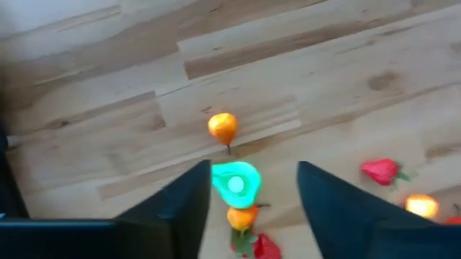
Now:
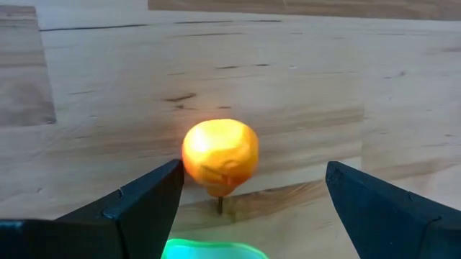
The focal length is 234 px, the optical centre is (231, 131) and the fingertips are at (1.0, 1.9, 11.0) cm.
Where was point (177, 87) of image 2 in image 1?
[204, 105]
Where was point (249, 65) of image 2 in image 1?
[230, 90]
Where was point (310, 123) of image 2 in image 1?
[266, 107]
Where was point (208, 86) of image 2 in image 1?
[216, 102]
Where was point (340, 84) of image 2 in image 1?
[276, 87]
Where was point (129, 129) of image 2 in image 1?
[190, 124]
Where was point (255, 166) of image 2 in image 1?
[242, 131]
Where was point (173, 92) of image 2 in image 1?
[203, 107]
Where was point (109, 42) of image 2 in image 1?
[178, 94]
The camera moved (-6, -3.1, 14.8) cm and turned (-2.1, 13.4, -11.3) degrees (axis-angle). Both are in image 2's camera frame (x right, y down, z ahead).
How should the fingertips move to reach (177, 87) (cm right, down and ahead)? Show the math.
Same point in image 1: (204, 105)
Lens distortion: small
Without the rotation = (204, 105) rotated by (2.1, -13.4, 11.3) degrees = (153, 84)
Parallax in x = 153 - 177 = -24 px
Pixels from centre = 153 - 231 = -78 px
Depth = (focal length × move right - pixels from centre × move ahead) / parallax = (234 × (-6) - (-78) × 14.8) / (-24) = (-1404 - (-1154.4)) / (-24) = -249.6 / (-24) = 10.4 cm
Right of the camera = (x - centre x) × depth / focal length = (177 - 231) × 10.4 / 234 = -2.4 cm
Down from the camera = (y - centre y) × depth / focal length = (87 - 131) × 10.4 / 234 = -2.0 cm
From the fingertips = (right, down, depth) - fingertips = (-2.4, -2.0, 10.4) - (1.0, 1.9, 11.0) = (-3.4, -3.9, -0.6) cm
Would closing now pinch that exact spot? no
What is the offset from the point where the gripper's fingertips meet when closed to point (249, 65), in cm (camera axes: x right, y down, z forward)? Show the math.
Same point in image 1: (230, 90)
Lens distortion: small
Without the rotation = (230, 90) rotated by (2.1, -13.4, 11.3) degrees = (184, 75)
Parallax in x = 184 - 249 = -65 px
Pixels from centre = 184 - 231 = -47 px
Depth = (focal length × move right - pixels from centre × move ahead) / parallax = (234 × (-6) - (-47) × 14.8) / (-65) = (-1404 - (-695.6)) / (-65) = -708.4 / (-65) = 10.9 cm
Right of the camera = (x - centre x) × depth / focal length = (249 - 231) × 10.9 / 234 = 0.8 cm
Down from the camera = (y - centre y) × depth / focal length = (65 - 131) × 10.9 / 234 = -3.1 cm
From the fingertips = (right, down, depth) - fingertips = (0.8, -3.1, 10.9) - (1.0, 1.9, 11.0) = (-0.2, -5.0, -0.1) cm
Would closing now pinch that exact spot? no
